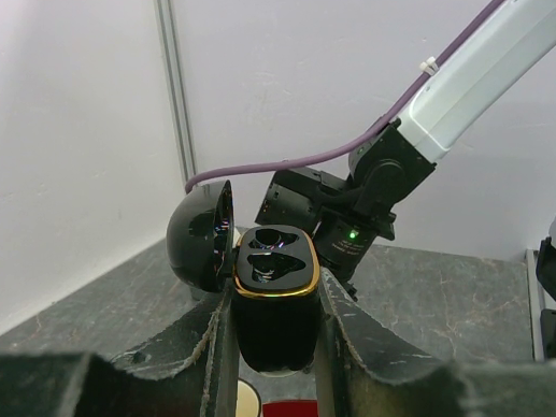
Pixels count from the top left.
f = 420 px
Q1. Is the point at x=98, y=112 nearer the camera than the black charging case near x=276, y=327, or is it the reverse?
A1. The black charging case near x=276, y=327.

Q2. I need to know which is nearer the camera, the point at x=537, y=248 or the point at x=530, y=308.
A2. The point at x=530, y=308.

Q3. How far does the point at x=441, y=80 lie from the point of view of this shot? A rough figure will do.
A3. Around 36 centimeters.

